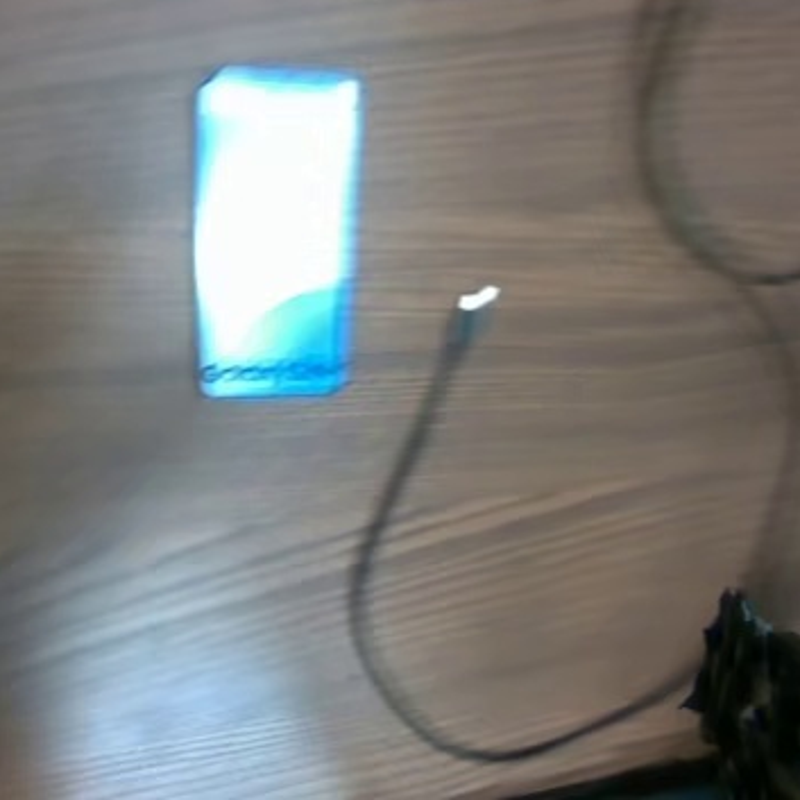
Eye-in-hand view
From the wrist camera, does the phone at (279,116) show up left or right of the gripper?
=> left
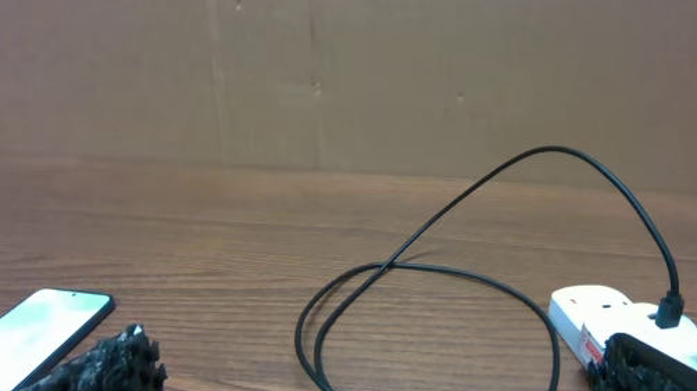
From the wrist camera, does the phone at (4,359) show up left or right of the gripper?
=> left
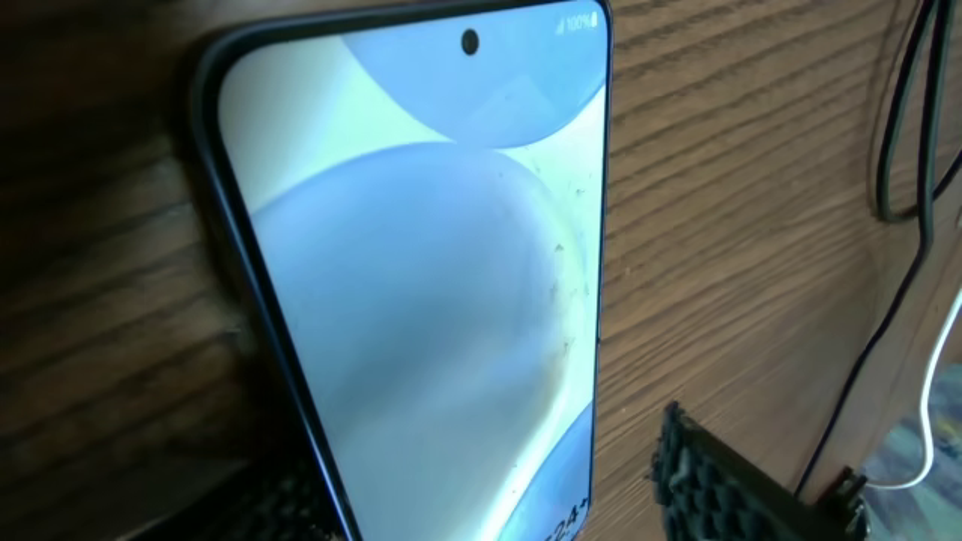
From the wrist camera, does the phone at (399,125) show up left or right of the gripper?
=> left
